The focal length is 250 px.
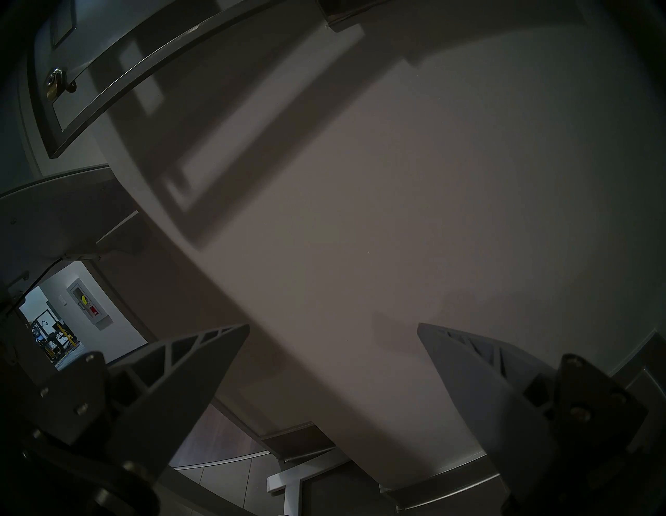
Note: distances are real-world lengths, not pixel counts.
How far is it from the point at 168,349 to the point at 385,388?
0.39 m

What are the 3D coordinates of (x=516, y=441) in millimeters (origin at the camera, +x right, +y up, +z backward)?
(48, -47, -54)

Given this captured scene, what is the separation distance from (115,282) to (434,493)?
1030mm

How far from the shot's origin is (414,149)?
25.7 cm

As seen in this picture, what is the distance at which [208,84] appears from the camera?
0.736 feet

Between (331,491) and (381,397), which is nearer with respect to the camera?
(381,397)

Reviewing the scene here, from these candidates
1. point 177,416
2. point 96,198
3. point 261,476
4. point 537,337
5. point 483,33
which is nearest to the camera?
point 177,416

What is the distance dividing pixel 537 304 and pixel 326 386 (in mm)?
346

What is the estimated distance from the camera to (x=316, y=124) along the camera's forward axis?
9.66 inches

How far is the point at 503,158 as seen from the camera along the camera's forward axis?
0.26 meters

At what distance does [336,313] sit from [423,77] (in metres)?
0.29

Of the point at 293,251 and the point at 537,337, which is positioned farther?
the point at 537,337

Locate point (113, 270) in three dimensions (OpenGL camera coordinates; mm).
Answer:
(-572, -30, -583)

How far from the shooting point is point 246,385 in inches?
29.59

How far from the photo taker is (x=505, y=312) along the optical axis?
343mm

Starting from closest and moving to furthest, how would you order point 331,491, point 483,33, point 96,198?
point 483,33, point 96,198, point 331,491

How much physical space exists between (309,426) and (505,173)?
3.061 ft

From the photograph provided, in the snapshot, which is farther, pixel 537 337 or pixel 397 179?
pixel 537 337

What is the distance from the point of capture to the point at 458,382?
3.24 inches

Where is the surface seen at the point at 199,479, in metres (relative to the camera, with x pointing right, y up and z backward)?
(-0.623, -1.031, -0.968)

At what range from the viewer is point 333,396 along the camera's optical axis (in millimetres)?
397

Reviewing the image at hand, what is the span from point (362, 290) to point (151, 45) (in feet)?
1.20

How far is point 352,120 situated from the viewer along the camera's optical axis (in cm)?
24.5
